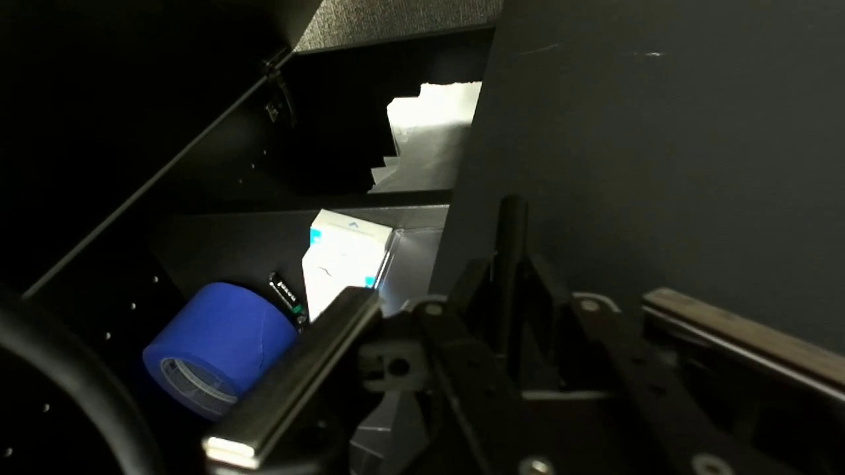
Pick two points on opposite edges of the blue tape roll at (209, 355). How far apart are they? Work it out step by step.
Real size ≈ 12.2 cm
Edges: (172, 395), (262, 298)
Apparent size = √((262 − 172)² + (395 − 298)²) = 132 px
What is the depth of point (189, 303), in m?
0.434
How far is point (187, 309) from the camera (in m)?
0.424
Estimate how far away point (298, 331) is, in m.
0.449
